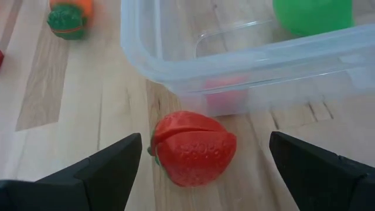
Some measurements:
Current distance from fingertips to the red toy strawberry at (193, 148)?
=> approximately 1.3 centimeters
